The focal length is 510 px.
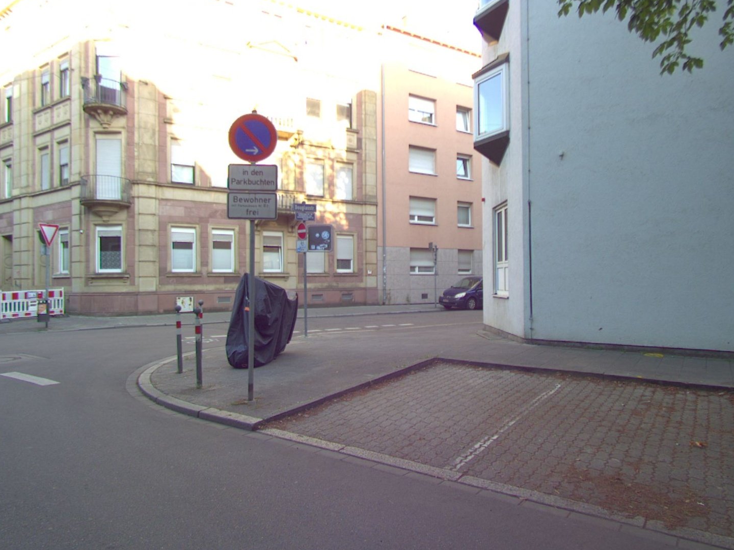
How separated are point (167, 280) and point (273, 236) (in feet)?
16.3

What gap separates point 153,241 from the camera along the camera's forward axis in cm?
1998

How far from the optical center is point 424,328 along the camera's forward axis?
50.6 feet

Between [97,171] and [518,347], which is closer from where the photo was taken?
[518,347]

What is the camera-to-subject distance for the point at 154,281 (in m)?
20.0

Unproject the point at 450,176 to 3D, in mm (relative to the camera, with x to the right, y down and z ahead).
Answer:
(4749, -5471, 28996)

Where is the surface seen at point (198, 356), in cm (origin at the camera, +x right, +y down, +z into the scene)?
(-317, 149, 953)

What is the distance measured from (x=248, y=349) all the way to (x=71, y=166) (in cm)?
1633

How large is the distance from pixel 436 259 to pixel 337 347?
15937mm

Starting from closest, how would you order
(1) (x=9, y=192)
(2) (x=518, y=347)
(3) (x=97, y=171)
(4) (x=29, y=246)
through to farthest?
(2) (x=518, y=347), (3) (x=97, y=171), (4) (x=29, y=246), (1) (x=9, y=192)

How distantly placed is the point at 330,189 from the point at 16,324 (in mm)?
13983

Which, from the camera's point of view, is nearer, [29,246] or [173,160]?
[173,160]

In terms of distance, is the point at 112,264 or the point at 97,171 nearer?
the point at 97,171

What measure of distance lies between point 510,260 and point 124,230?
15034 millimetres

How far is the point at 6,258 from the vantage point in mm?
24182

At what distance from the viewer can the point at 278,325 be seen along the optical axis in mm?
8719

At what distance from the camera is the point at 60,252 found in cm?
2107

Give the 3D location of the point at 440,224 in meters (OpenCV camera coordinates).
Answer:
(4.16, -2.75, 28.53)

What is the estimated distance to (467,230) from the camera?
97.4 ft

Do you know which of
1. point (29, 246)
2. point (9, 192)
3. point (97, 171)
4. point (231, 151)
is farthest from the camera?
point (9, 192)

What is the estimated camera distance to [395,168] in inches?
1057

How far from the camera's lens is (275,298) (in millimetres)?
8793

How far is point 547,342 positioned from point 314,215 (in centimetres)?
615
